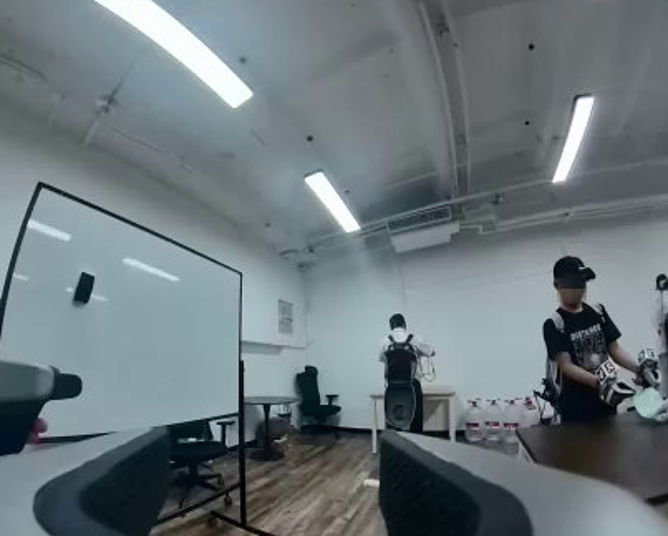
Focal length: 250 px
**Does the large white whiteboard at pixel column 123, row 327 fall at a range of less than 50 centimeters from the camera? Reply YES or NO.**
NO

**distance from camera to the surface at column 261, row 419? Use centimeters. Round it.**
319 centimeters

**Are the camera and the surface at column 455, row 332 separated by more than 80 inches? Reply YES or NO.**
YES

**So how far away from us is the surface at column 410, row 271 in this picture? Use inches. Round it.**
177 inches

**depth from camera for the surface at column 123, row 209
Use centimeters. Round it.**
191 centimeters

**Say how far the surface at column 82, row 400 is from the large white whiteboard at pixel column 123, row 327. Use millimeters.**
340 millimeters

